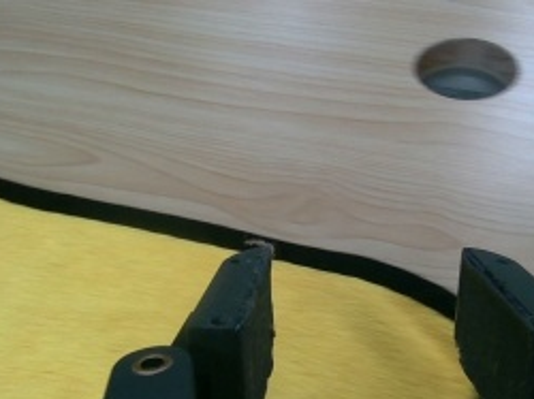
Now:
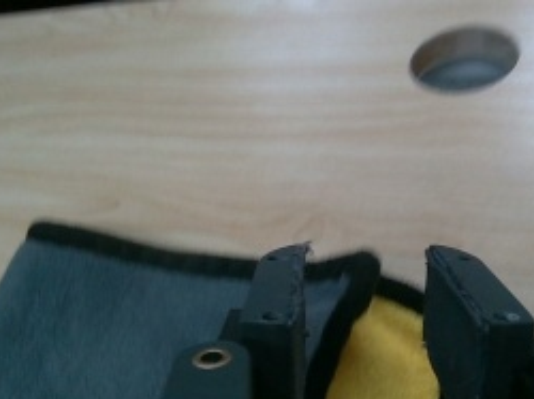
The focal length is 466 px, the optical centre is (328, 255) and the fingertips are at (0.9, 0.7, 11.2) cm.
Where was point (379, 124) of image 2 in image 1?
[381, 117]
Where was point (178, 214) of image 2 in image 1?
[163, 178]
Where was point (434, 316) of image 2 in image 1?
[470, 318]
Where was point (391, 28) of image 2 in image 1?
[393, 28]
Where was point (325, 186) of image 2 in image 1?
[325, 170]
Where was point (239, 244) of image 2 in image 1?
[233, 215]
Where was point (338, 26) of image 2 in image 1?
[339, 17]
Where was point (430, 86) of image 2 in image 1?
[431, 89]
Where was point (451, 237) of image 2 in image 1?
[451, 235]
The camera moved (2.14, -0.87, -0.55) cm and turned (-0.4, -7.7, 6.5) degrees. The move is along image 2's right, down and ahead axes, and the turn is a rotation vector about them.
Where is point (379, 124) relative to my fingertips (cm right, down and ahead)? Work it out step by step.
Match in image 1: (381, 117)
Lens distortion: small
With the camera's turn undone = (381, 117) rotated by (0.4, 7.7, -6.5) degrees = (429, 101)
Parallax in x = 429 - 379 = 50 px
Pixels from centre = 429 - 328 = 101 px
Depth = (focal length * move right - pixels from centre * move ahead) / parallax = (466 * 2.14 - 101 * (-0.55)) / 50 = (997.24 - (-55.55)) / 50 = 1052.79 / 50 = 21.1 cm
Right of the camera = (x - centre x) * depth / focal length = (379 - 328) * 21.1 / 466 = 2.3 cm
Down from the camera = (y - centre y) * depth / focal length = (124 - 255) * 21.1 / 466 = -5.9 cm
From the fingertips = (right, down, depth) - fingertips = (2.3, -5.9, 21.1) - (0.9, 0.7, 11.2) = (1.4, -6.6, 9.9) cm
Would the fingertips close on that exact spot? no
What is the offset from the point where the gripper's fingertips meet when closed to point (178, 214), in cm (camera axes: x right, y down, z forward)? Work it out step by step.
Match in image 1: (163, 178)
Lens distortion: small
With the camera's turn undone = (163, 178) rotated by (0.4, 7.7, -6.5) degrees = (223, 193)
Parallax in x = 223 - 178 = 45 px
Pixels from centre = 223 - 328 = -105 px
Depth = (focal length * move right - pixels from centre * move ahead) / parallax = (466 * 2.14 - (-105) * (-0.55)) / 45 = (997.24 - 57.75) / 45 = 939.49 / 45 = 20.9 cm
Right of the camera = (x - centre x) * depth / focal length = (178 - 328) * 20.9 / 466 = -6.7 cm
Down from the camera = (y - centre y) * depth / focal length = (214 - 255) * 20.9 / 466 = -1.8 cm
From the fingertips = (right, down, depth) - fingertips = (-6.7, -1.8, 20.9) - (0.9, 0.7, 11.2) = (-7.6, -2.5, 9.7) cm
Would the fingertips close on that exact spot? no
